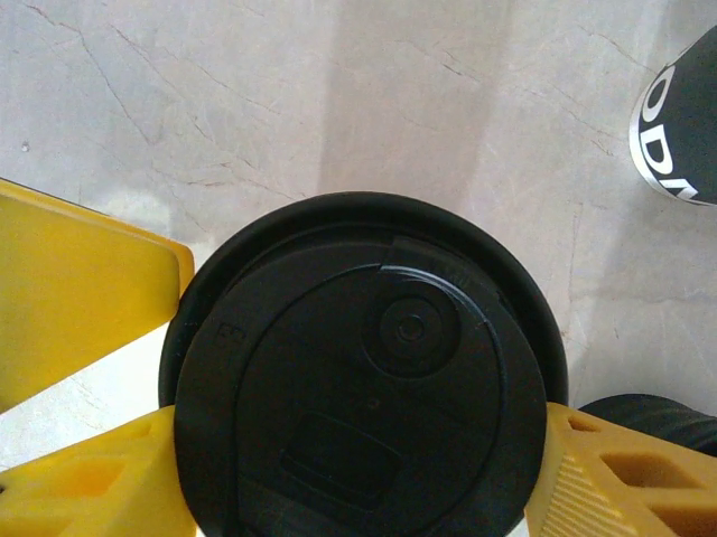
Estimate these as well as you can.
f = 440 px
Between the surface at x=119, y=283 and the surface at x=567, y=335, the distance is 18.5cm.
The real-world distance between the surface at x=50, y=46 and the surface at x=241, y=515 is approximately 23.0cm.
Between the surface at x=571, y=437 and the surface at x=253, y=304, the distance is 6.0cm.
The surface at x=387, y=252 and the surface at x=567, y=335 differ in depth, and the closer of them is the surface at x=387, y=252.
